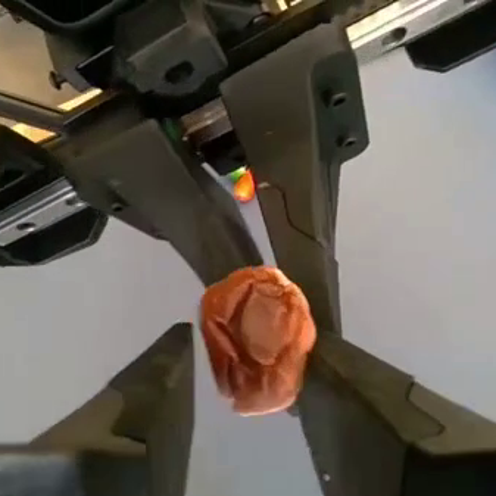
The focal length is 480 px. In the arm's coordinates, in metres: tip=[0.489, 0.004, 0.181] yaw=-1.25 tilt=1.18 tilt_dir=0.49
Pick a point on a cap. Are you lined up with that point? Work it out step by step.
Cap: at (258, 337)
Going straight down, the gripper lands at: (239, 345)
Error right in the picture ≈ 0.009 m
Error up in the picture ≈ -0.009 m
Picture right, in the arm's axes = (cos(yaw), sin(yaw)) = (cos(-1.25), sin(-1.25)) = (0.315, -0.949)
Picture up, in the arm's axes = (-sin(yaw), cos(yaw)) = (0.949, 0.315)
Move = error right × picture right + error up × picture up = 0.009 × (0.315, -0.949) + (-0.009) × (0.949, 0.315) = (-0.006, -0.011) m
New position = tip + move = (0.489, 0.004) + (-0.006, -0.011) = (0.483, -0.007) m
Distance to move = √((-0.006)² + (-0.011)²) = 0.013 m
Lined up (within 0.02 m)? 0.013 < 0.02, so yes
